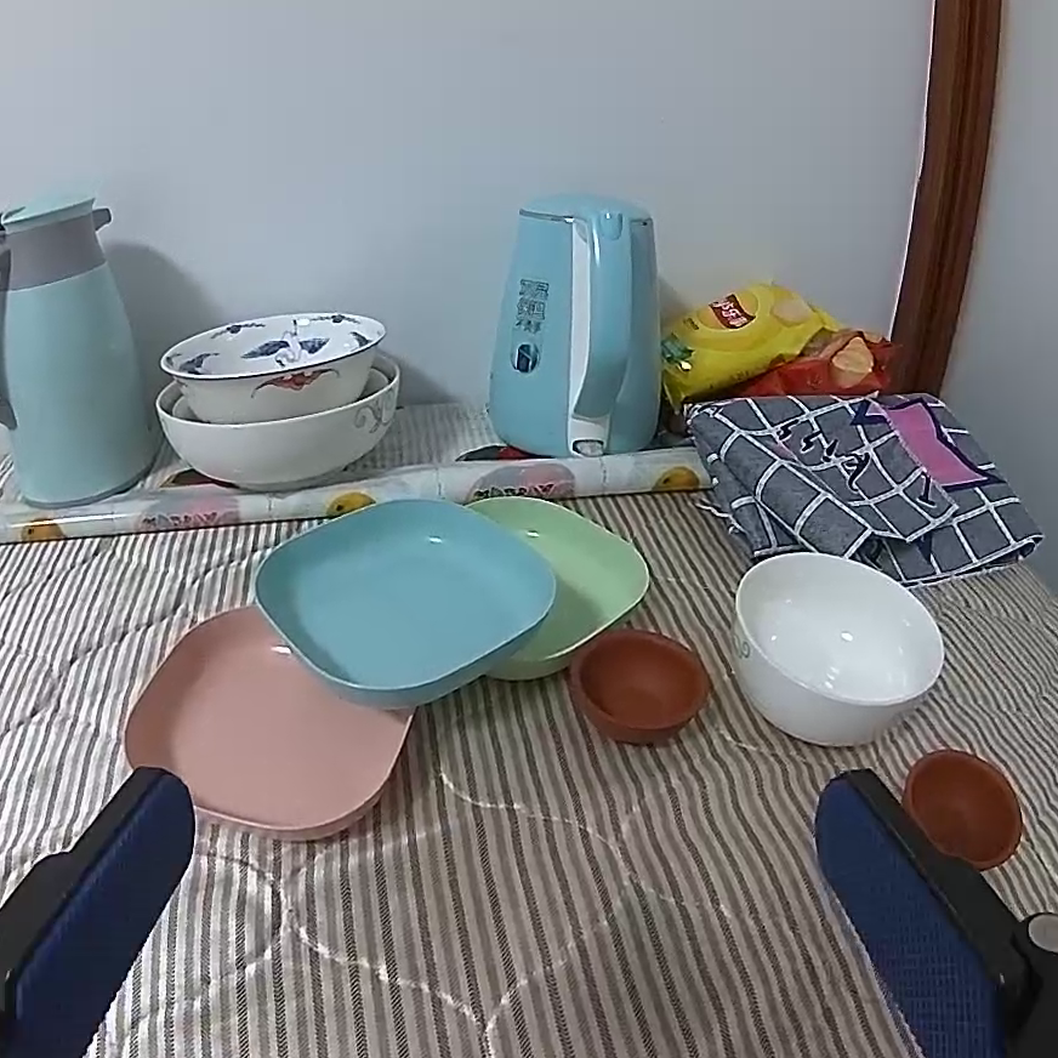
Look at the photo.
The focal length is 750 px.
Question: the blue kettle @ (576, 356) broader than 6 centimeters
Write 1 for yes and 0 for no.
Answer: 1

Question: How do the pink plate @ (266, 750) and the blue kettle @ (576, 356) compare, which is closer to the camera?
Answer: the pink plate

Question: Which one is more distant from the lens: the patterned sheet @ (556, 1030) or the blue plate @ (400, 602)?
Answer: the blue plate

